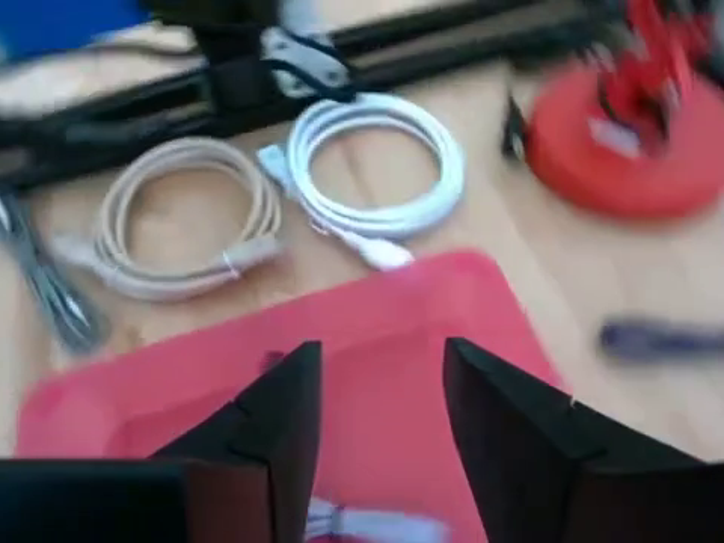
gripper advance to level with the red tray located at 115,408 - 13.8 centimetres.
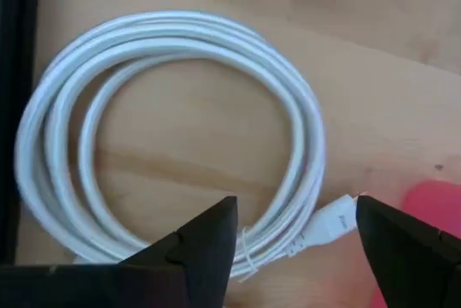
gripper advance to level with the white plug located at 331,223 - 3.9 centimetres.
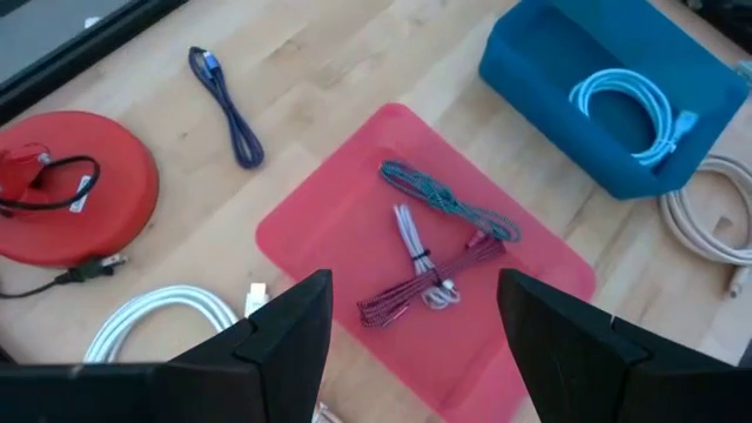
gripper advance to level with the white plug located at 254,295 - 20.8 centimetres.
